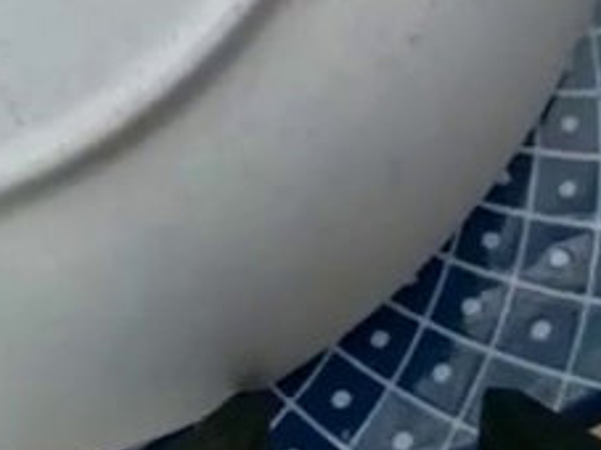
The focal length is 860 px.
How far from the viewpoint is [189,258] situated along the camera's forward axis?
0.087m

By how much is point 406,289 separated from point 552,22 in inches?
1.49

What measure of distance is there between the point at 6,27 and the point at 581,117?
0.234 ft

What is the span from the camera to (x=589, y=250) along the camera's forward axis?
0.108 metres

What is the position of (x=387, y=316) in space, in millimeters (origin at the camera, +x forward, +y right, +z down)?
(111, 11, 12)

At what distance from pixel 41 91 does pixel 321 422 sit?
56mm

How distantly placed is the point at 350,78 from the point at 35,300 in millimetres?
38

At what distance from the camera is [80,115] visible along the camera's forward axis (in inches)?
3.03

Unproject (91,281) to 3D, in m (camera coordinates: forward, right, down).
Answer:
(0.085, -0.021, 0.006)

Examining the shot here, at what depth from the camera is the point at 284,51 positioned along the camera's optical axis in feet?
0.262

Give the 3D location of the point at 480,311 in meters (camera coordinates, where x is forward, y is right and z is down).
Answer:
(0.110, 0.023, 0.011)

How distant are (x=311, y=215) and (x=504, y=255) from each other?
1.33 inches

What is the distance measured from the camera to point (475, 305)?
0.110 meters

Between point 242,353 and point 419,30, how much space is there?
0.131ft

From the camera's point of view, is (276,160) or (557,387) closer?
(276,160)

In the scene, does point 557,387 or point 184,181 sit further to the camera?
point 557,387

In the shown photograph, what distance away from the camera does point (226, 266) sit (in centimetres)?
8.8

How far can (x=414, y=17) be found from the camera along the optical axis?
0.271 ft

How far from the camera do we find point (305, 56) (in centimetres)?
8.1

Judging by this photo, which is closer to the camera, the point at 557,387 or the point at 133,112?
the point at 133,112

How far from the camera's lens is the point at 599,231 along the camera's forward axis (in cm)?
10.9
